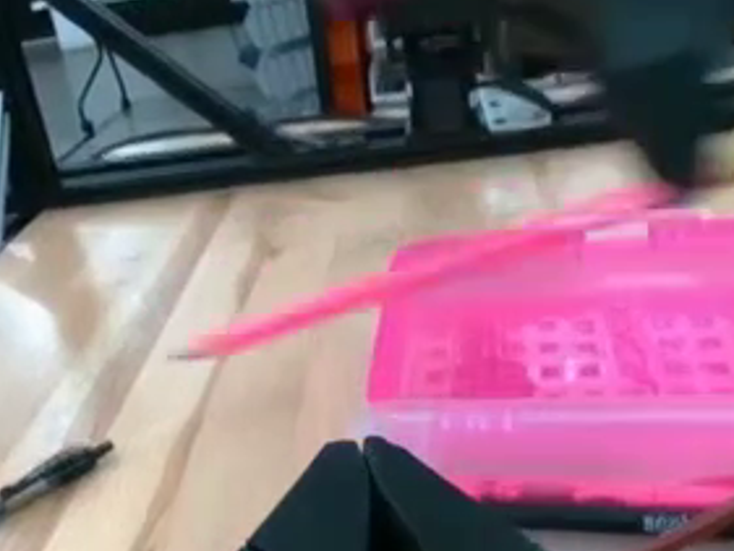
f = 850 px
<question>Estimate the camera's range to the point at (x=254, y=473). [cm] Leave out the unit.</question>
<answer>35.1</answer>
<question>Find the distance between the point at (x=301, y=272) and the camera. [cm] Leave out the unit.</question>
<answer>53.4</answer>
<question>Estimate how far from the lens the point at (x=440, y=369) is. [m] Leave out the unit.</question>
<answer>0.400</answer>
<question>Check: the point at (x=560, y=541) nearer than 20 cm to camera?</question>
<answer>Nope</answer>
